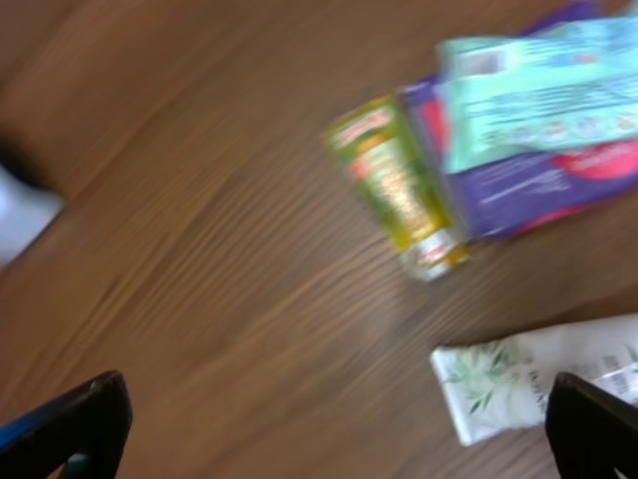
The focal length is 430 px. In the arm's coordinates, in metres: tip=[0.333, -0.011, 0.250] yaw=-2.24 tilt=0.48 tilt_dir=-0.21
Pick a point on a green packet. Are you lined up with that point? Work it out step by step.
Green packet: pixel (566, 88)
Going straight down, the gripper lands at: (410, 282)
Error right in the picture ≈ 0.097 m
Error up in the picture ≈ 0.127 m
Picture right, in the arm's axes = (cos(yaw), sin(yaw)) = (cos(-2.24), sin(-2.24)) = (-0.620, -0.784)
Picture up, in the arm's axes = (-sin(yaw), cos(yaw)) = (0.784, -0.620)
Move = error right × picture right + error up × picture up = 0.097 × (-0.620, -0.784) + 0.127 × (0.784, -0.620) = (0.039, -0.155) m
Target = tip + move = (0.333, -0.011) + (0.039, -0.155) = (0.372, -0.166) m
Length of the move = √(0.039² + (-0.155)²) = 0.160 m
Lined up (within 0.02 m)? 0.160 ≥ 0.02, so no
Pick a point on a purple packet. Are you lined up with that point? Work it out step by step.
Purple packet: pixel (509, 194)
Going straight down, the gripper lands at: (410, 282)
Error right in the picture ≈ 0.068 m
Error up in the picture ≈ 0.064 m
Picture right, in the arm's axes = (cos(yaw), sin(yaw)) = (cos(-2.24), sin(-2.24)) = (-0.620, -0.784)
Picture up, in the arm's axes = (-sin(yaw), cos(yaw)) = (0.784, -0.620)
Move = error right × picture right + error up × picture up = 0.068 × (-0.620, -0.784) + 0.064 × (0.784, -0.620) = (0.008, -0.093) m
Target = tip + move = (0.333, -0.011) + (0.008, -0.093) = (0.341, -0.104) m
Length of the move = √(0.008² + (-0.093)²) = 0.093 m
Lined up (within 0.02 m)? 0.093 ≥ 0.02, so no
